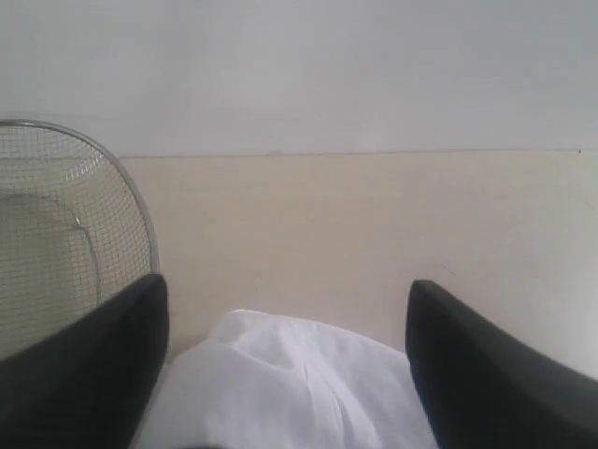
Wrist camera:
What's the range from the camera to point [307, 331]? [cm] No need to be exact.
Its depth is about 38 cm.

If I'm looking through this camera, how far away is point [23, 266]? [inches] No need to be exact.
I'd estimate 17 in.

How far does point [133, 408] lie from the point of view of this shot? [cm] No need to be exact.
Depth: 9 cm.

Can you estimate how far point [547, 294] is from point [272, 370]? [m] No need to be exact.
Straight line: 0.50 m.

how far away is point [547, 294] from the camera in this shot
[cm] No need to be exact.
It's 65 cm away.

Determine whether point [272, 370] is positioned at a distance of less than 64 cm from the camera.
Yes.

